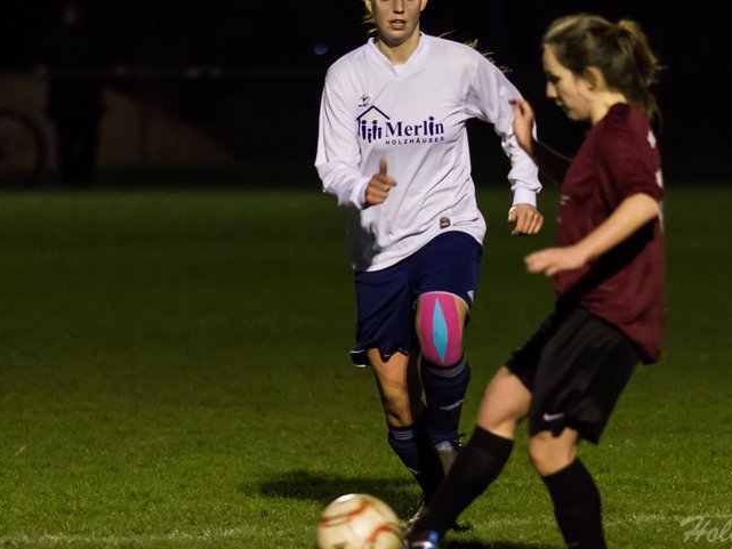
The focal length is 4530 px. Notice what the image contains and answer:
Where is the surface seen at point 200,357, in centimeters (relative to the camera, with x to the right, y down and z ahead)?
(-89, 45, 2432)

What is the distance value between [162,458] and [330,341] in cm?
776

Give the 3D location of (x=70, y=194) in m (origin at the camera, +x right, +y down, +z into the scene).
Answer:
(-3.26, -0.88, 49.96)

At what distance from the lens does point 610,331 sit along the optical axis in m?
12.1

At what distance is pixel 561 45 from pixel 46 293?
18961 millimetres

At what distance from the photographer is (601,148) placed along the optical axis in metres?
12.0

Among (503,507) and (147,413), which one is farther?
(147,413)

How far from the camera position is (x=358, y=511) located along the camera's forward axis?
12780 mm

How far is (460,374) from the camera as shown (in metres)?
14.9

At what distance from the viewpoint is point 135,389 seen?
21.9m

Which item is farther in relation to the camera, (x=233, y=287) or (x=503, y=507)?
(x=233, y=287)

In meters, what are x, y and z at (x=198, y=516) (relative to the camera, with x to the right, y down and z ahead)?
(-0.58, 0.84, 15.63)

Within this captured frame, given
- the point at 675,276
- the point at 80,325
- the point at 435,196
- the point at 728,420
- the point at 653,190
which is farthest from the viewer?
the point at 675,276

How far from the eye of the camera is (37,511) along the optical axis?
15.8 meters

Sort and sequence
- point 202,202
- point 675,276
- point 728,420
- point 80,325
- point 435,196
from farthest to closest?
1. point 202,202
2. point 675,276
3. point 80,325
4. point 728,420
5. point 435,196

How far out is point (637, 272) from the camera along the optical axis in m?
12.1

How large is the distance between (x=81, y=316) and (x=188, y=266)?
6659 millimetres

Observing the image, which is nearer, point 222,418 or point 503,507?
point 503,507

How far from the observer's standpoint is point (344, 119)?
1466 centimetres

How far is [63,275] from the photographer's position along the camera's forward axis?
33361 millimetres

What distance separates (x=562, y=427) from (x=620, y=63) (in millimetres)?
988

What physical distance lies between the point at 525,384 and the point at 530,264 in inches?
41.1

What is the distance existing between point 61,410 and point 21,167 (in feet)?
115
